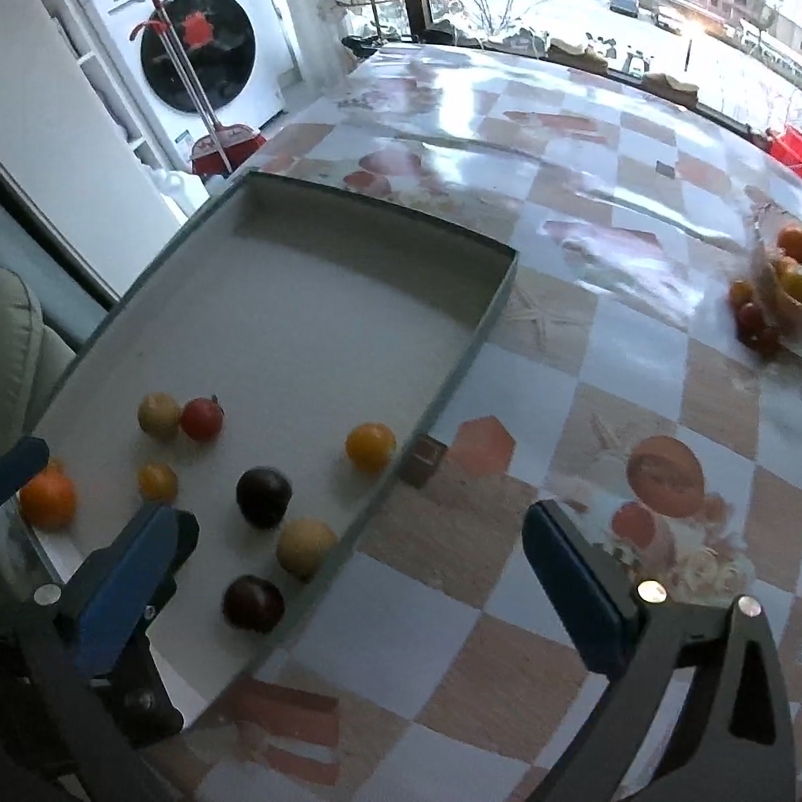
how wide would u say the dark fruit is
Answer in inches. 1.0
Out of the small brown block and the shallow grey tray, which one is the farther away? shallow grey tray
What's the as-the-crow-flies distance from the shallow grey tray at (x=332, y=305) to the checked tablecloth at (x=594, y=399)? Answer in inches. 6.3
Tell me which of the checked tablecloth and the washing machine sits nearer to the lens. checked tablecloth
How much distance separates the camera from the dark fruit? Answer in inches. 7.1
